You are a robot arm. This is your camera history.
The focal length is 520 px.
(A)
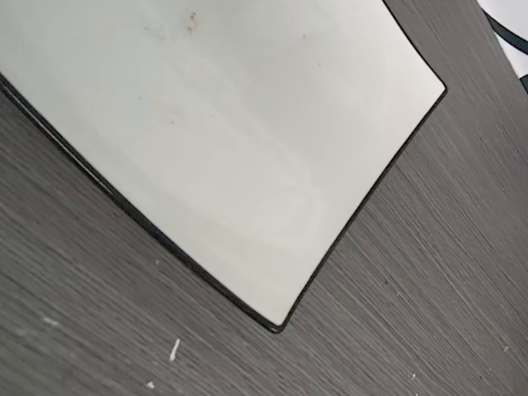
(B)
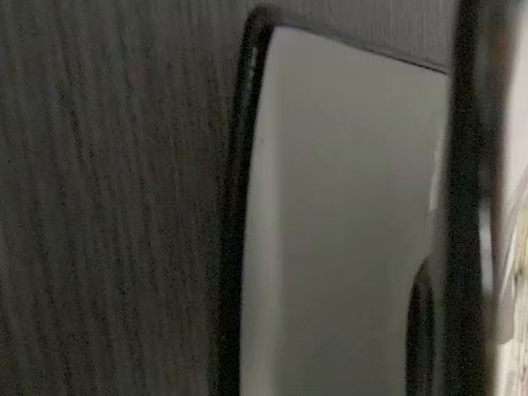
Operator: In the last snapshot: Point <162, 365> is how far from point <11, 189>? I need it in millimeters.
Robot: 45 mm.
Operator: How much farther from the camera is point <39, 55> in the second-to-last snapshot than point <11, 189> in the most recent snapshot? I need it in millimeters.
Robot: 150 mm.
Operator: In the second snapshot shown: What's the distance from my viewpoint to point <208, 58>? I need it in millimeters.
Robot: 134 mm.
